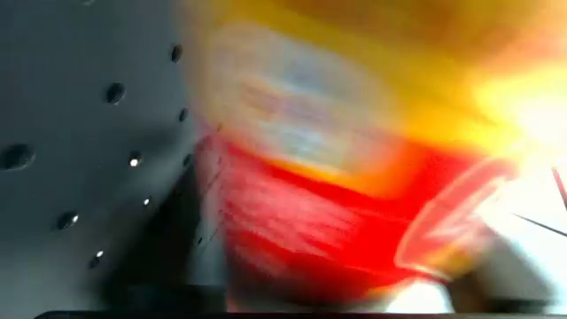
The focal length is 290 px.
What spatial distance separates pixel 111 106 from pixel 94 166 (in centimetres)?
1.6

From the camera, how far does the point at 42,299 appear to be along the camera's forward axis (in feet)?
0.248

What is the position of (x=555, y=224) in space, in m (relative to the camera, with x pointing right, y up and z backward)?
(0.250, -0.056, -0.262)

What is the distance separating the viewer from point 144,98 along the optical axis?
83 mm

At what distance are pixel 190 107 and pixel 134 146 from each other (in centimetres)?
3.0

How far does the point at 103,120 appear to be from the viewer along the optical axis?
0.235 feet

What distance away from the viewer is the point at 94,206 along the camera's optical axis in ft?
0.265

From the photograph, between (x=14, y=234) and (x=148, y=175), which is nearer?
(x=14, y=234)

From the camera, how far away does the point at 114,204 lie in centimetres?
8.9

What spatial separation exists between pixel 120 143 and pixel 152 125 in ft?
0.043

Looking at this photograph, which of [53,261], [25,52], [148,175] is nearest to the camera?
[25,52]

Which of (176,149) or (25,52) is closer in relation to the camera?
(25,52)

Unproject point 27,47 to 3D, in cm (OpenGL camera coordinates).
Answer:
(-4.4, 2.0, -4.9)

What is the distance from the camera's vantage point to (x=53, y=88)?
5.6 centimetres

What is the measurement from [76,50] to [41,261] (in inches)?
2.04

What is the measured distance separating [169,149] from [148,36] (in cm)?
4.3

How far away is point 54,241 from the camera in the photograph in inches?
2.83

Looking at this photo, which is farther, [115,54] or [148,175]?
[148,175]

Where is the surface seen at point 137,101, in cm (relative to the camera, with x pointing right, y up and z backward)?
(-4.1, 1.7, -8.1)

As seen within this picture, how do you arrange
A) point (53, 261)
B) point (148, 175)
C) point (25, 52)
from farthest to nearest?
point (148, 175) > point (53, 261) > point (25, 52)

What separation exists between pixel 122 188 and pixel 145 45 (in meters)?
0.043

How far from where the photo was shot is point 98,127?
71 millimetres

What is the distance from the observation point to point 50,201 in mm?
66
